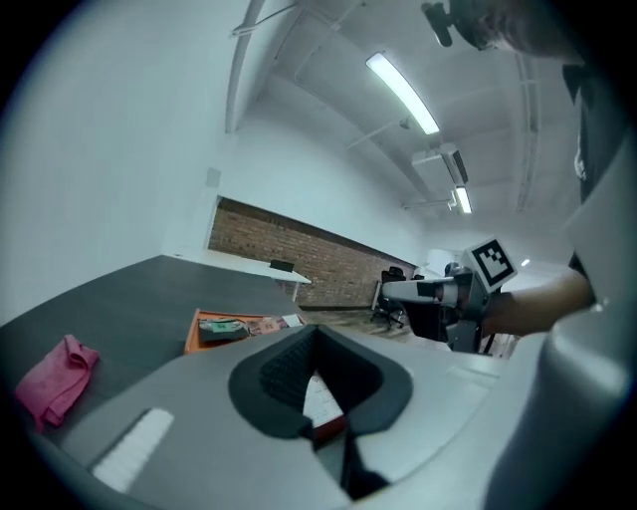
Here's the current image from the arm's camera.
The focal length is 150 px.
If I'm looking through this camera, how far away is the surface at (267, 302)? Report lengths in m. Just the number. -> 0.61
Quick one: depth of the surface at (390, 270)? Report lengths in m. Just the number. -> 2.48
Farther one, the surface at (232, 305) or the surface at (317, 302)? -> surface at (317, 302)
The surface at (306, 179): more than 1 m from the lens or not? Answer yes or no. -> yes
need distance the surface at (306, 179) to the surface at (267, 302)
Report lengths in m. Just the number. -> 1.84
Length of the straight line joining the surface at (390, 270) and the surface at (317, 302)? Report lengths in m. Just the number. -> 1.40
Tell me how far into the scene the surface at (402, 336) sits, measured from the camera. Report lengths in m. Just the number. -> 2.07
